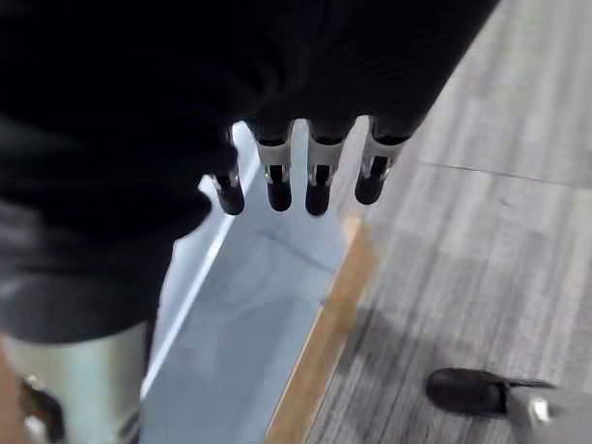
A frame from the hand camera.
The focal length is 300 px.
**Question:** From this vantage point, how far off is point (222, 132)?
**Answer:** 68 millimetres

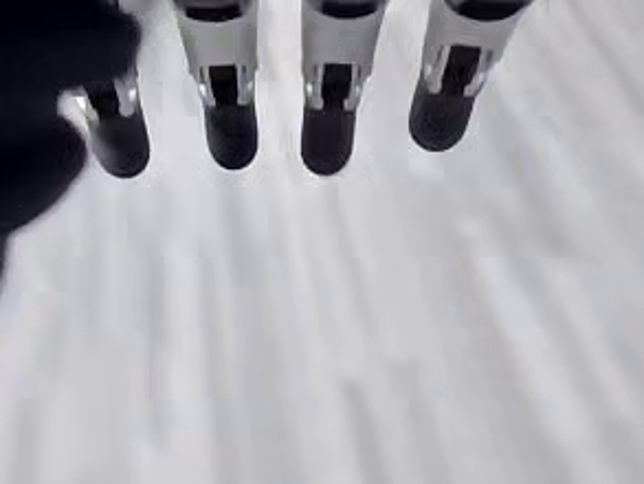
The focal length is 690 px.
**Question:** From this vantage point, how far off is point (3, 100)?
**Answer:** 70 millimetres

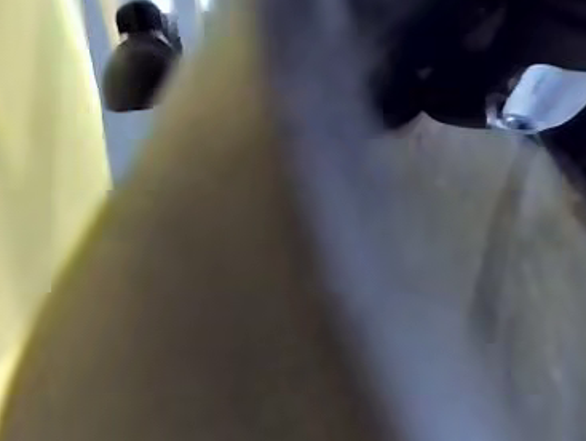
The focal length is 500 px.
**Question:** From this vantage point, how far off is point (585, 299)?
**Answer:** 95 millimetres

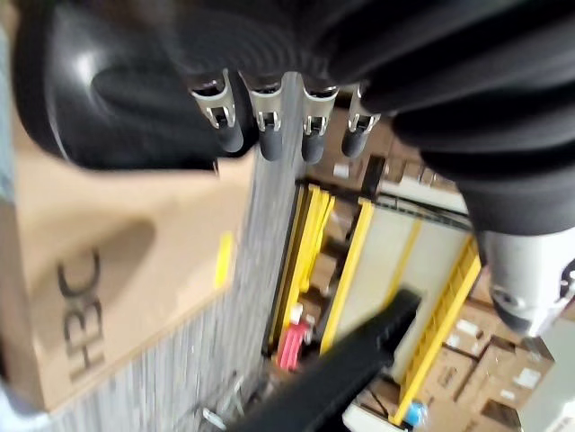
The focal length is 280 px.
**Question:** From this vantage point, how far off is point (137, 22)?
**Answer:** 65 millimetres

